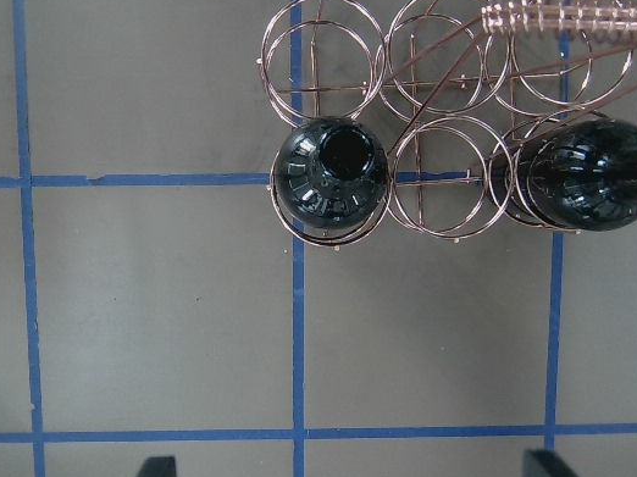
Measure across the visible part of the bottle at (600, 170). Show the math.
Physical size ~ 7.0 cm
Edges: (600, 120), (600, 229)
Size in pixels = 229 - 120 = 109 px
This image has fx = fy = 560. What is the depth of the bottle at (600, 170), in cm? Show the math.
Depth = focal length * physical size / size in pixels = 560 * 7.0 / 109 = 36.0 cm
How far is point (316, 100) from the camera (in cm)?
50.3
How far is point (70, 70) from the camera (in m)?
0.498
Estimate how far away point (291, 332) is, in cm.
52.5
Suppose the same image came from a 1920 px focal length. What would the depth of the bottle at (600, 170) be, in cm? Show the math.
Depth = focal length * physical size / size in pixels = 1920 * 7.0 / 109 = 123.3 cm
